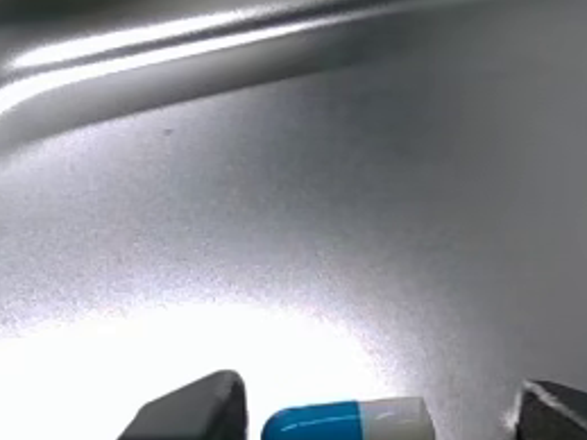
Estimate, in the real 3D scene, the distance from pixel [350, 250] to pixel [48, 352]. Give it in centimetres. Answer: Around 4.0 centimetres.
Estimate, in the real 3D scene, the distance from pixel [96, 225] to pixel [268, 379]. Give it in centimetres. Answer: Around 3.1 centimetres.
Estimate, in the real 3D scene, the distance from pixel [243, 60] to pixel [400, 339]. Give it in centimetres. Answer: Around 4.9 centimetres.
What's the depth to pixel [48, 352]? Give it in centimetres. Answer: Pixel [48, 352] sits about 10.5 centimetres away.
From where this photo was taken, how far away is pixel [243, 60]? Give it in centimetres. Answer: I'd say 13.3 centimetres.
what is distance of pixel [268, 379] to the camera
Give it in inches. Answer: About 4.1 inches from the camera.
